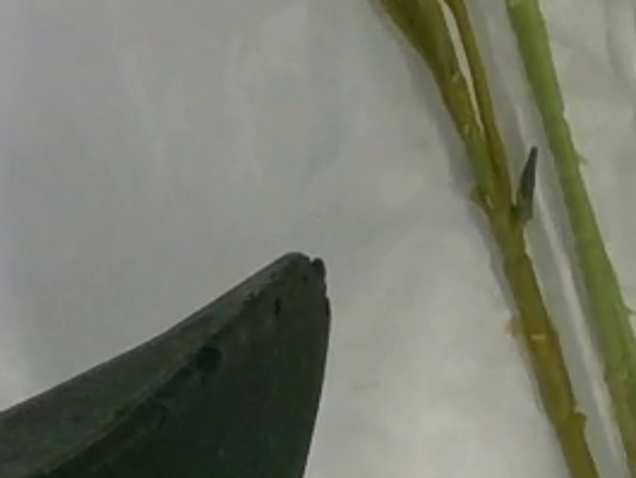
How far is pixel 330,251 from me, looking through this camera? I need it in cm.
21.2 cm
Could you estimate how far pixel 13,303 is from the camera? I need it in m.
0.197 m
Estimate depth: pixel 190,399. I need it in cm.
10.2 cm
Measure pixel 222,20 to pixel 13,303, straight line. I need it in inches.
2.5 in
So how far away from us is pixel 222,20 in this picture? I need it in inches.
8.1 in
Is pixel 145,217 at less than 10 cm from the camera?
no
